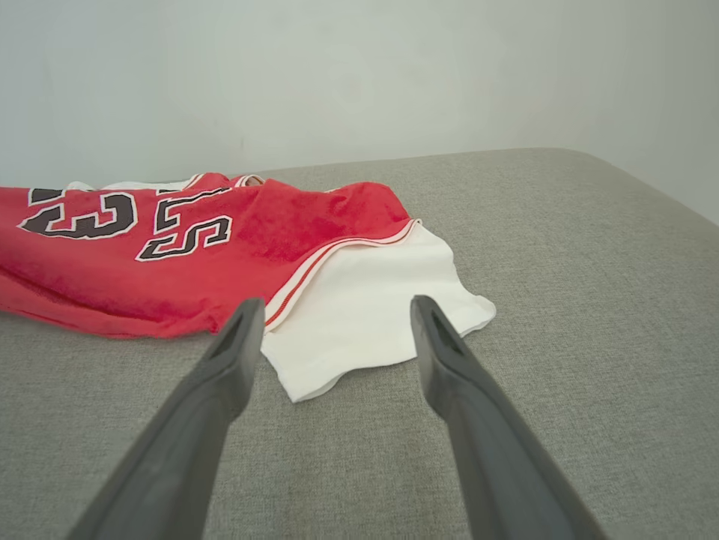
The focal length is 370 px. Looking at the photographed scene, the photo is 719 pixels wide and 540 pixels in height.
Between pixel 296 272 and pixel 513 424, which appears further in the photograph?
pixel 296 272

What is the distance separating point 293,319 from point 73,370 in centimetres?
13.7

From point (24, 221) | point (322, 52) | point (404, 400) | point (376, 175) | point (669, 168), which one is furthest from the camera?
point (669, 168)

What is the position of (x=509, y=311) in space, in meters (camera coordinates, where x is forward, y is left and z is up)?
(0.235, -0.096, -0.027)

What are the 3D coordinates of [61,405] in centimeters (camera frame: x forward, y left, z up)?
(19.5, 16.9, -7.6)

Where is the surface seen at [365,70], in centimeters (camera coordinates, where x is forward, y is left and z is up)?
(58.5, -0.8, 30.5)

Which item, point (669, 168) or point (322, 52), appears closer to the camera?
point (322, 52)

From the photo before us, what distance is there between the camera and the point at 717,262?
10.84 inches

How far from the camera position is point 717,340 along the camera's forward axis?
8.45 inches

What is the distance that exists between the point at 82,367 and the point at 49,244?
0.340 ft

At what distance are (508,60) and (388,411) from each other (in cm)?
60.9

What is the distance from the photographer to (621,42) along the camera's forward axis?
0.597 m

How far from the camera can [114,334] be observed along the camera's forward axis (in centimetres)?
22.6

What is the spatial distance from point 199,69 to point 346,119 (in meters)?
0.233

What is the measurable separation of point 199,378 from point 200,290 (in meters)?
0.176

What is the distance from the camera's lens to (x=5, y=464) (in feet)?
0.562

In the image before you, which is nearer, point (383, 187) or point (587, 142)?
point (383, 187)

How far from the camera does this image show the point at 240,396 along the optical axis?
0.085 m

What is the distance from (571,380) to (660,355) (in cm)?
6.1

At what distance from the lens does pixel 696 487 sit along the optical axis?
15.5 cm

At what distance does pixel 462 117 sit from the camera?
63.5 cm

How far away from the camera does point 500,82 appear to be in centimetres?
61.1

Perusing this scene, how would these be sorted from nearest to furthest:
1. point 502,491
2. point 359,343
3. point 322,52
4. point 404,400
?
point 502,491 → point 404,400 → point 359,343 → point 322,52
